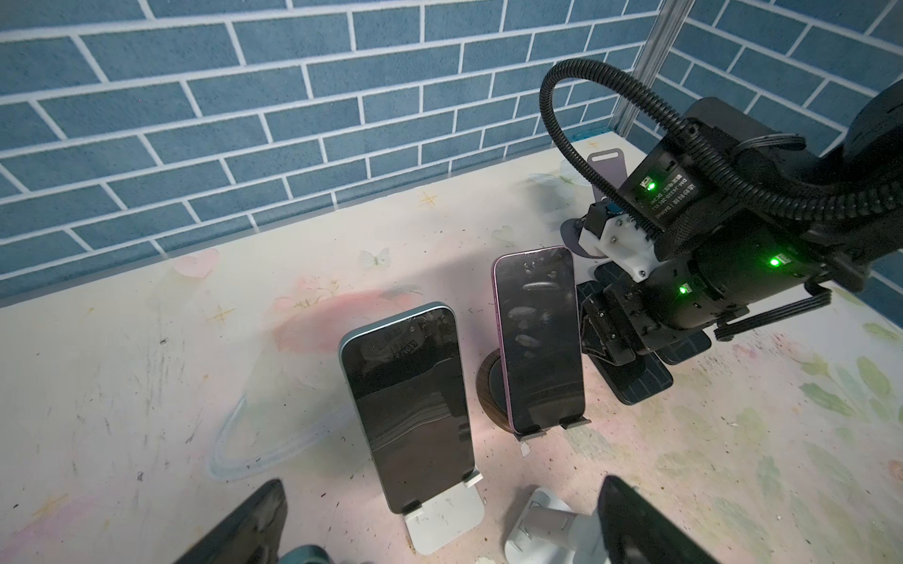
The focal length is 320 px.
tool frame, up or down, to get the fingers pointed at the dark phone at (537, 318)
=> down
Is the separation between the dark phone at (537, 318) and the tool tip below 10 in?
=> yep
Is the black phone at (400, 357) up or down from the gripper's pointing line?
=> down
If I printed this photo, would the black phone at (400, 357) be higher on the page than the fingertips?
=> yep
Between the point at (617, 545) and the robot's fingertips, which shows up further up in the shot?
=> the robot's fingertips
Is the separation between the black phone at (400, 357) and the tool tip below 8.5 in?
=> yep
